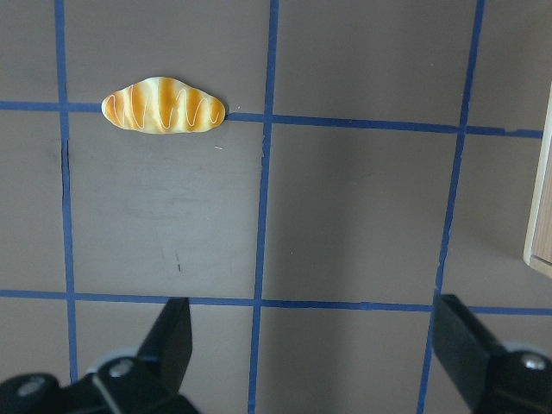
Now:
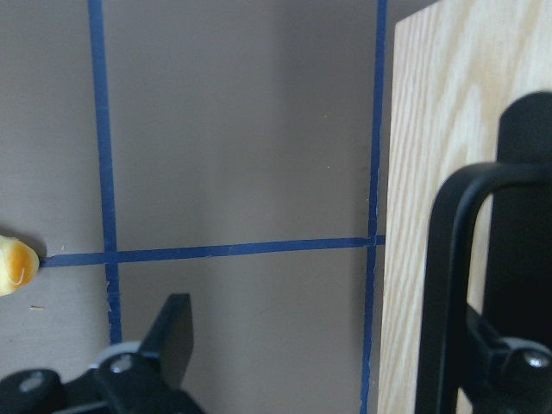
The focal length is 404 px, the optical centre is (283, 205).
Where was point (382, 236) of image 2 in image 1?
[472, 127]
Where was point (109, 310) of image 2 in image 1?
[263, 155]
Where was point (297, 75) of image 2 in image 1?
out of view
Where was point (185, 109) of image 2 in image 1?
[328, 12]
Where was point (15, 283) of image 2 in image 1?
[212, 122]
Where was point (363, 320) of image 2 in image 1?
[449, 195]
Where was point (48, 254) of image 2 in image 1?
[229, 111]
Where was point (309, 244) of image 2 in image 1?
[410, 126]
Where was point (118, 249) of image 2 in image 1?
[273, 113]
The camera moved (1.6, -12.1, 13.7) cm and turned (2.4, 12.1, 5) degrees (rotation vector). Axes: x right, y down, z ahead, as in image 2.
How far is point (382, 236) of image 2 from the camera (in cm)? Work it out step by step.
Match in image 1: (472, 127)
Lens distortion: small
Corrected for the turn = (472, 127) rotated by (-2.4, -12.1, -5) degrees = (369, 138)
Shift in y = 138 - 236 = -98 px
Pixels from centre = 138 - 205 = -67 px
Depth = (focal length * move down - pixels from centre * move ahead) / shift = (404 * (-12.1) - (-67) * 13.7) / (-98) = (-4888.4 - (-917.9)) / (-98) = -3970.5 / (-98) = 40.5 cm
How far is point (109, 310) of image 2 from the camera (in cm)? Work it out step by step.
Match in image 1: (263, 155)
Lens distortion: small
Corrected for the turn = (263, 155) rotated by (-2.4, -12.1, -5) degrees = (172, 177)
Shift in y = 177 - 310 = -133 px
Pixels from centre = 177 - 205 = -28 px
Depth = (focal length * move down - pixels from centre * move ahead) / shift = (404 * (-12.1) - (-28) * 13.7) / (-133) = (-4888.4 - (-383.6)) / (-133) = -4504.8 / (-133) = 33.9 cm
